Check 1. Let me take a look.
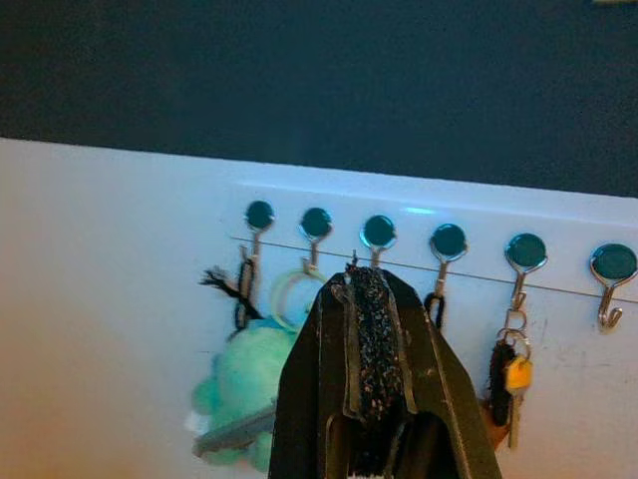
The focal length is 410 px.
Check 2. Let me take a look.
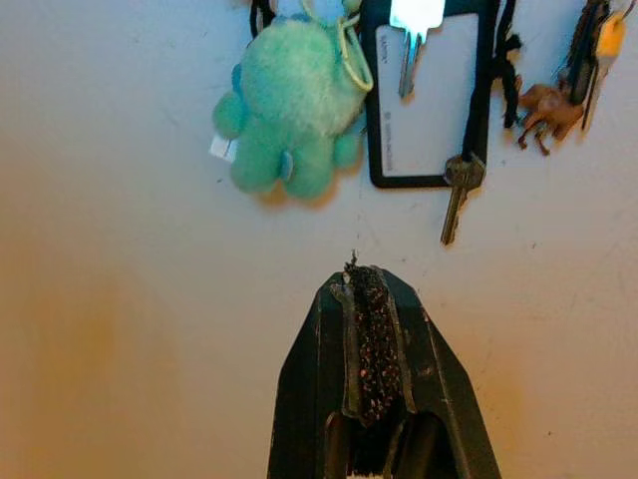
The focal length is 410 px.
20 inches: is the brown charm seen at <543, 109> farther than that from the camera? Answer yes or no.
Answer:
no
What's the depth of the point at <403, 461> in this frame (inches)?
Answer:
The point at <403, 461> has a depth from the camera of 2.8 inches.
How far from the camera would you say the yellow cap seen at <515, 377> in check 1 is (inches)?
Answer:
The distance between the lens and the yellow cap seen at <515, 377> in check 1 is 8.8 inches.
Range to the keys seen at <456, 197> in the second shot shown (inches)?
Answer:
The keys seen at <456, 197> in the second shot shown has a depth from the camera of 9.3 inches.
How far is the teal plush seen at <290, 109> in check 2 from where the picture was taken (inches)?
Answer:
The camera is separated from the teal plush seen at <290, 109> in check 2 by 8.2 inches.
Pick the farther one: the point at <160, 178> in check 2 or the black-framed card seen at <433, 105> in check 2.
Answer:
Of the point at <160, 178> in check 2 and the black-framed card seen at <433, 105> in check 2, the more distant from the viewpoint is the point at <160, 178> in check 2.
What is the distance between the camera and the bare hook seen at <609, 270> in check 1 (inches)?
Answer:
The bare hook seen at <609, 270> in check 1 is at a depth of 8.6 inches.
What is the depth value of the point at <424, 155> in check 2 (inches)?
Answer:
Seen from the camera, the point at <424, 155> in check 2 lies at a depth of 9.3 inches.
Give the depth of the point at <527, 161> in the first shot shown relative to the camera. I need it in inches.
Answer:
The range from the camera to the point at <527, 161> in the first shot shown is 9.3 inches.
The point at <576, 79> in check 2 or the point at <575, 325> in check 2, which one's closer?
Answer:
From the camera's viewpoint, the closer of the point at <575, 325> in check 2 and the point at <576, 79> in check 2 is the point at <576, 79> in check 2.
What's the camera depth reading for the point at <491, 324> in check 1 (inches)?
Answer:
The point at <491, 324> in check 1 sits 9.3 inches from the camera.
